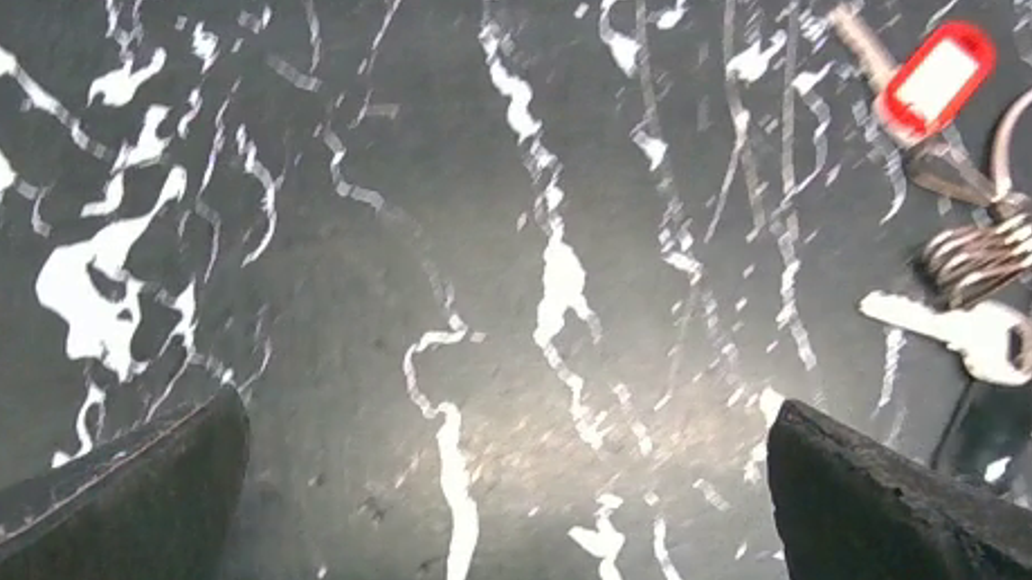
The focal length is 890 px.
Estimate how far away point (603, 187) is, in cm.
25.9
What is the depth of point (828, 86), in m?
0.279
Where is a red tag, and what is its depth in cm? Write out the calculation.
Location: (936, 84)
Opposite edges: (911, 57), (965, 100)
Apparent span = √((965 - 911)² + (100 - 57)²) = 69 px
True span ≈ 2.2 cm
Distance = focal length · true span / apparent span = 890 · 2.2 / 69 = 28.4 cm
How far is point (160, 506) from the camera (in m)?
0.114
